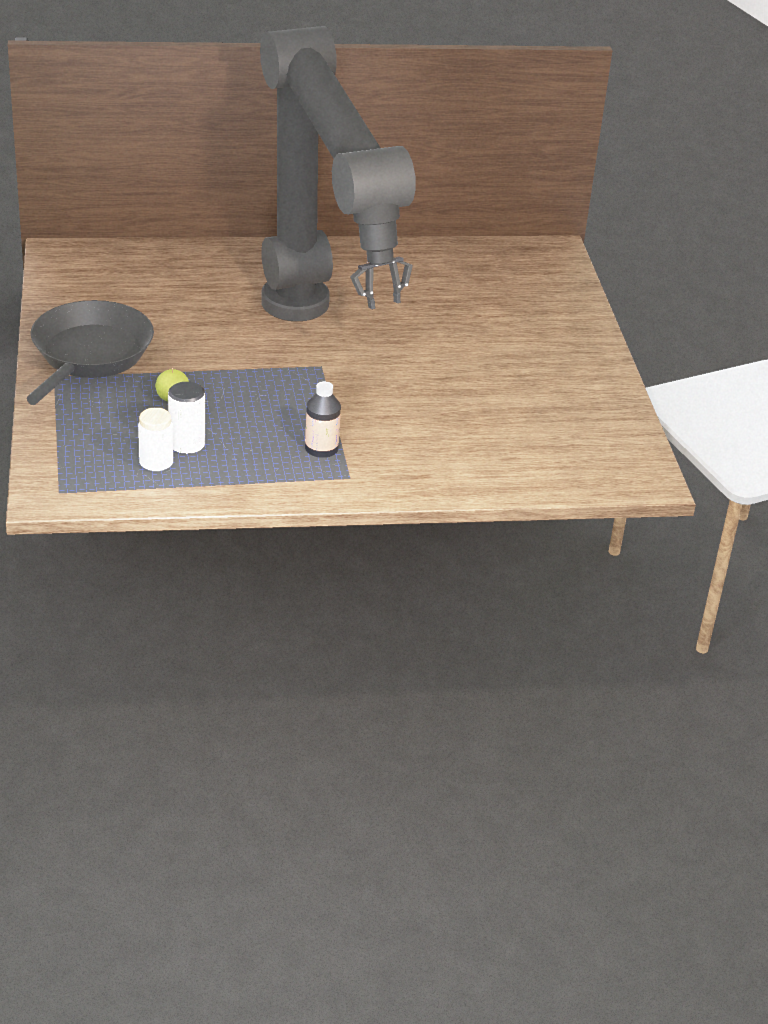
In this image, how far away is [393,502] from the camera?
317.7 cm

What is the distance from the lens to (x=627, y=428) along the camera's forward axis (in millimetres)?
3411

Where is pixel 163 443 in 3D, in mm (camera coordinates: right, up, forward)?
(-395, 123, 3166)

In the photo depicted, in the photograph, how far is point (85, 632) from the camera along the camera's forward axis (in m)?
3.959

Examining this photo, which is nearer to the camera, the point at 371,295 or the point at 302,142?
the point at 371,295

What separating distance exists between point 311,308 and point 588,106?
771mm

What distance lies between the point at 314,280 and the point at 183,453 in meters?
0.571

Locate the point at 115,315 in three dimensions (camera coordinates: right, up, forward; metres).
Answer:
(-0.542, 0.397, 3.571)

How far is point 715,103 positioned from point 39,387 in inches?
152.26

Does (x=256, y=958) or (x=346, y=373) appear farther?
(x=346, y=373)

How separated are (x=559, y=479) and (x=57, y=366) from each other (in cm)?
99.5

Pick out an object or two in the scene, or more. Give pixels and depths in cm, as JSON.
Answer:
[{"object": "can", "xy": [187, 416], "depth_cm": 319.6}, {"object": "pan", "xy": [89, 341], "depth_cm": 352.5}]

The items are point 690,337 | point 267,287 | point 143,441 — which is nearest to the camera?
point 143,441

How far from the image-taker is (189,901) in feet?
11.076

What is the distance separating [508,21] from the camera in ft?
22.696

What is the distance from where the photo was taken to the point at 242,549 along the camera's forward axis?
4.227 metres

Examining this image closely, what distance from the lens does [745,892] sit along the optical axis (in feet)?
11.421

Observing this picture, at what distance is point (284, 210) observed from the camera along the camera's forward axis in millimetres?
3535
